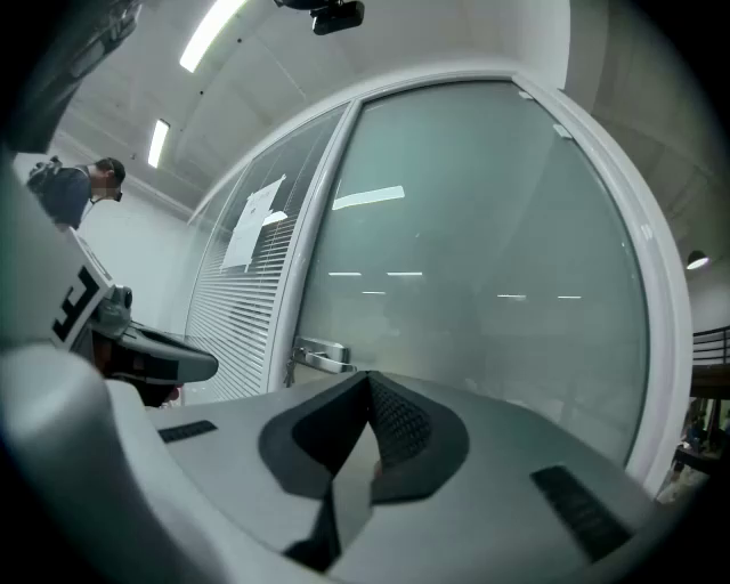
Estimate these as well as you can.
The distance from the camera to the surface at 357,130 comes out to 60.8 cm.
Relative to the camera, the surface at 481,235 sits at a depth of 31.1 cm.
The camera is separated from the surface at 478,268 by 30.1 cm.
Between the surface at 299,228 and the surface at 497,267, the one more in the foreground is the surface at 497,267.
Looking through the camera, the surface at 467,321 is about 28.9 cm away.
A straight line from the surface at 357,130 to the surface at 299,228 would be 55.1 cm long.
The vector from the surface at 481,235 to the surface at 497,267 has a length of 7.5 cm.
